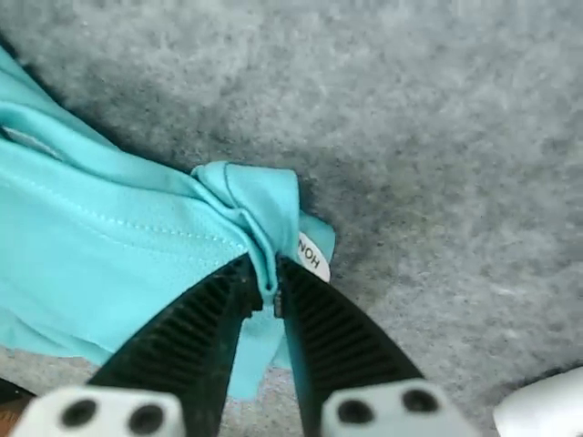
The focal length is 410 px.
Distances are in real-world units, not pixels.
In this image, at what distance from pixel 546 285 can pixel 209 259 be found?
0.124 meters

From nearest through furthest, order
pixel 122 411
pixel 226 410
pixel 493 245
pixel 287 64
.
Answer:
pixel 122 411, pixel 287 64, pixel 493 245, pixel 226 410

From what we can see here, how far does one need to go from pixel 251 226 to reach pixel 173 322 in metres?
0.041

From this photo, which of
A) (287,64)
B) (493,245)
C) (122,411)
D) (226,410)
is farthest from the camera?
(226,410)

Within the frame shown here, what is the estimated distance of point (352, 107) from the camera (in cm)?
12.1

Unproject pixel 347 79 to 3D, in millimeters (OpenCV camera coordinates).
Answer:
(17, -37, 116)

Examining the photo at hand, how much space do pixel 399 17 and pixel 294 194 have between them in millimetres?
56

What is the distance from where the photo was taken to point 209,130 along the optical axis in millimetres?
132

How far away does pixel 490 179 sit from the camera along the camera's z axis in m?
0.131

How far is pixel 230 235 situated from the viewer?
5.32 inches

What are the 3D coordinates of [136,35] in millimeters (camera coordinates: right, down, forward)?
(-42, -49, 116)

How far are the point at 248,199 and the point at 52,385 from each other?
213 millimetres

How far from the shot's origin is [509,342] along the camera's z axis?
0.585ft

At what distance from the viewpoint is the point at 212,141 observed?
0.134m

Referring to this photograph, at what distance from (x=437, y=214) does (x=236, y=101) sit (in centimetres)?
7.6

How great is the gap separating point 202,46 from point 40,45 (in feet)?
0.160

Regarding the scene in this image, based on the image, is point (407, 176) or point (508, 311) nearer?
point (407, 176)

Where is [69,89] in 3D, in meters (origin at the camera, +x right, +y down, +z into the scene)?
(-0.067, -0.038, 0.128)

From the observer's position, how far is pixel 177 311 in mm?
103

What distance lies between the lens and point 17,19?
11.7 centimetres

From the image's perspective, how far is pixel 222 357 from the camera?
0.098 m

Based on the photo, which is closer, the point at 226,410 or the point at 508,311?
the point at 508,311

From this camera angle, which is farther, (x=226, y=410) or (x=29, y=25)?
(x=226, y=410)
